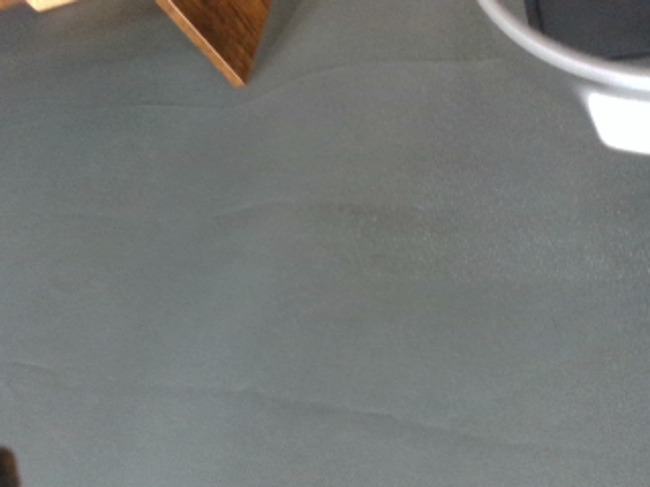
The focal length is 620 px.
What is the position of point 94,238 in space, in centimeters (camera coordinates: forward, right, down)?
(53.9, -20.8, -0.3)

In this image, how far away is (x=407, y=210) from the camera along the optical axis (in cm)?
41.7

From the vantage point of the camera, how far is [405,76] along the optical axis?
0.47 m

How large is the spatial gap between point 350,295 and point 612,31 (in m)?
0.21

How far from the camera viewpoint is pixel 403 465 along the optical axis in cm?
34.0

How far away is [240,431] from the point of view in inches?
15.25

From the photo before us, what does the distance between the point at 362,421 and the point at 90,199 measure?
1.132ft

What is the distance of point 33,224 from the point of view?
0.58 meters

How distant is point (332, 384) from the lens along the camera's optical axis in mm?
376

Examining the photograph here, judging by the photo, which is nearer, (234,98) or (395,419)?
(395,419)

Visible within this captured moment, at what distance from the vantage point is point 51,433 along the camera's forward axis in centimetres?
45.5

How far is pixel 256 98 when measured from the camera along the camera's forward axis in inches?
21.59

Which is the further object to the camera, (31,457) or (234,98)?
(234,98)

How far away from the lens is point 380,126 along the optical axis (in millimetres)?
459

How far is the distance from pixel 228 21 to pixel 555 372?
0.42m

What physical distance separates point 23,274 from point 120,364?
161 mm

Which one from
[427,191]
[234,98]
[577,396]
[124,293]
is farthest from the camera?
[234,98]

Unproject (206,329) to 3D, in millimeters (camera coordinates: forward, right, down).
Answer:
(438, -91, 62)

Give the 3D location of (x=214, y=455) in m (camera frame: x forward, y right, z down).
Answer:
(0.387, -0.075, 0.132)

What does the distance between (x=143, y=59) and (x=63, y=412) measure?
1.199 ft

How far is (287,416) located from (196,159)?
258 millimetres

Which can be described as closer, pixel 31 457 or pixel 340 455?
pixel 340 455

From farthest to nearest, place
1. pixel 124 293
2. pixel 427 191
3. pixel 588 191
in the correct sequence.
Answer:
pixel 124 293 → pixel 427 191 → pixel 588 191
